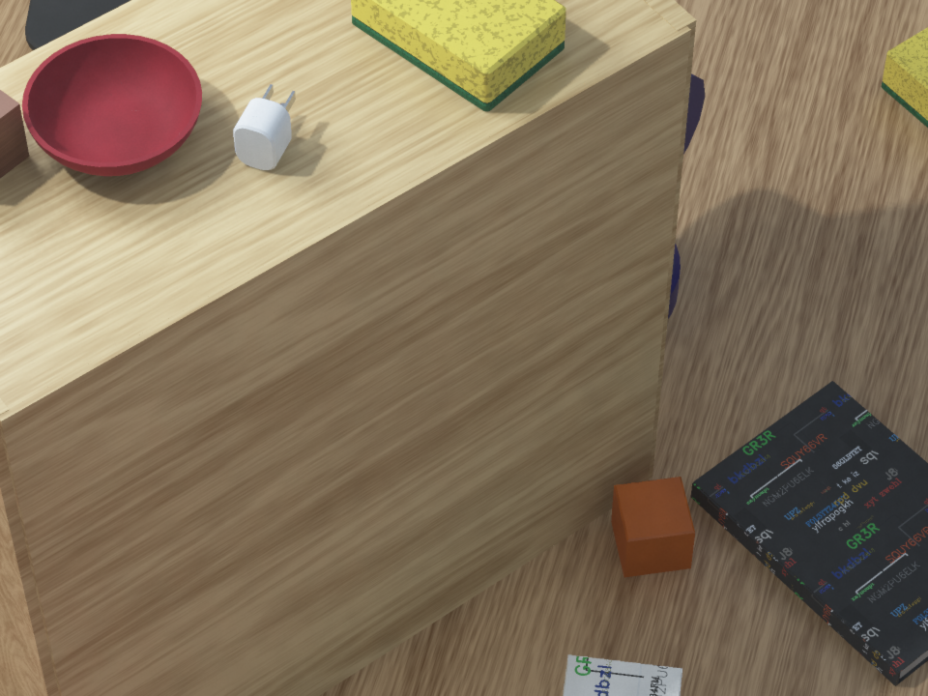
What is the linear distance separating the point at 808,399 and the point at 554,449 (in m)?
0.229

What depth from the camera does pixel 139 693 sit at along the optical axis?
1.637m

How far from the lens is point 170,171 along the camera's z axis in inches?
57.93

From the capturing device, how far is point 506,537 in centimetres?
180.1

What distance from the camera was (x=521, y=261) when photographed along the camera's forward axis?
5.198 ft

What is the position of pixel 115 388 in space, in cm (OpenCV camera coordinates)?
(-17.6, 2.0, 141.6)

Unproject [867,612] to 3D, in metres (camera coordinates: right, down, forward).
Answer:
(0.259, 0.170, 1.802)

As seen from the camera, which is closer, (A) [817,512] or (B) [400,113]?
(B) [400,113]

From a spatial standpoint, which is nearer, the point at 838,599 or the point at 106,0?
the point at 838,599

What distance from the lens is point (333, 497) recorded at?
1628 mm

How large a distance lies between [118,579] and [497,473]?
11.48 inches

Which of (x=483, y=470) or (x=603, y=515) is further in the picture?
(x=603, y=515)

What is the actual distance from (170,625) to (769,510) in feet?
1.458

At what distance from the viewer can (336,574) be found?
1692 mm

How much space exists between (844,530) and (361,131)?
520 millimetres

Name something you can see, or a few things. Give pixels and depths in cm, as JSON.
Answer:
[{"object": "bowl", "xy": [112, 103], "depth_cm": 149.5}, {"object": "plug", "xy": [263, 131], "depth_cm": 144.7}]

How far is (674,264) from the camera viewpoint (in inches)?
76.89

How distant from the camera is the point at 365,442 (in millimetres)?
1609
